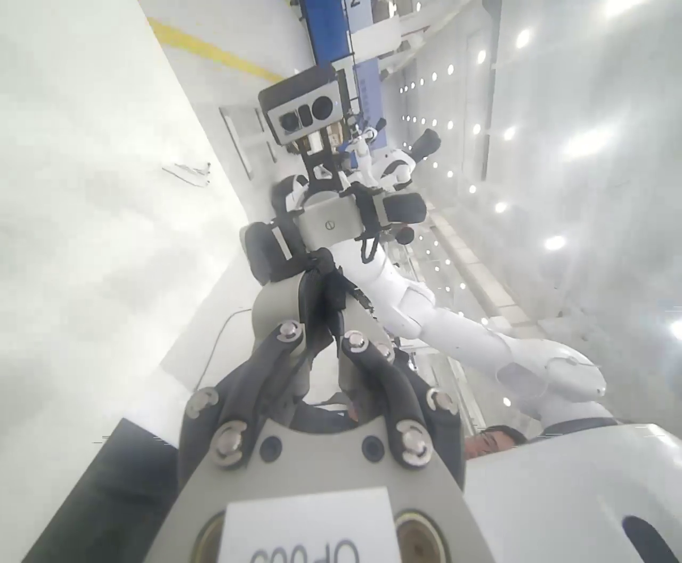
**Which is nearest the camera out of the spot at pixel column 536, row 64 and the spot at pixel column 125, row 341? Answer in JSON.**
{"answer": "spot at pixel column 125, row 341"}

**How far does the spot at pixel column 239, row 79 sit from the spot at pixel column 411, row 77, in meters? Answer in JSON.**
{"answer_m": 5.95}

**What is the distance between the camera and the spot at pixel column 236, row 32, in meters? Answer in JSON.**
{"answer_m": 2.15}

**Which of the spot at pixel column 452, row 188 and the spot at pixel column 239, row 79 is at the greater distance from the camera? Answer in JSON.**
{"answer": "spot at pixel column 452, row 188"}

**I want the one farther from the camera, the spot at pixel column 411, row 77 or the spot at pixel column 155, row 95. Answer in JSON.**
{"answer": "spot at pixel column 411, row 77"}

